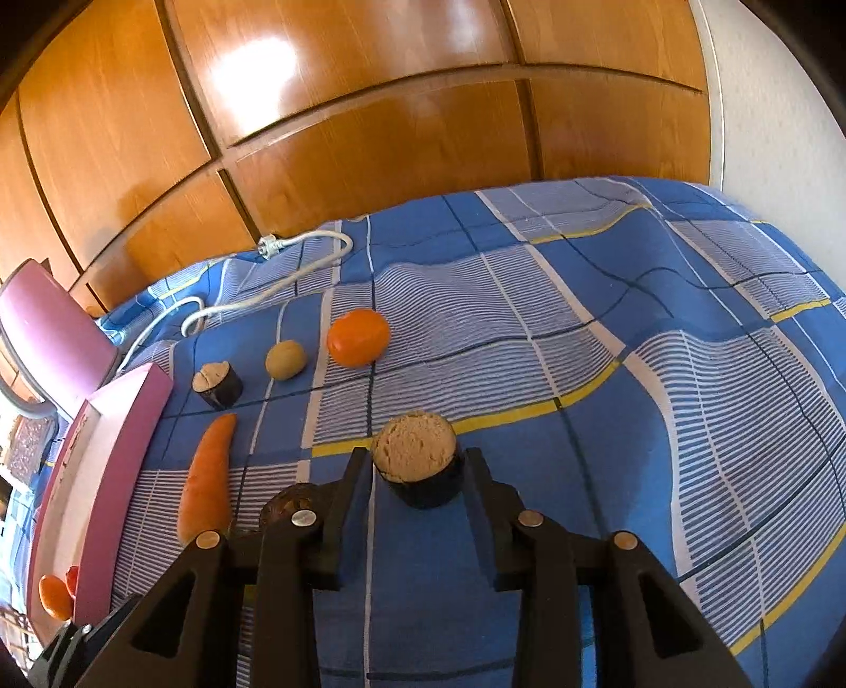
### Explaining to a person looking back at the camera: is the small orange @ [359, 335] on their right or left relative to the carrot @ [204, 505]?
left

### From the camera's view, to catch the carrot before it topples sideways into the small orange @ [359, 335], put the support on its right or left side?
right

### If the small yellow fruit @ [286, 359] were picked up and set down right beside the carrot, would it have moved mostly away from the camera or toward the camera?
toward the camera

### If the goal is to get the small yellow fruit @ [286, 359] nearer the photo's vertical midline, should I tap its right or left side?
left

### Suppose the wrist-camera picture is spun 180 degrees. Of the carrot or the small orange @ [359, 335], which ends up closer to the image's top?
the carrot

### If the carrot and the small yellow fruit @ [286, 359] swapped places, would the carrot look smaller to the camera afterward?
yes

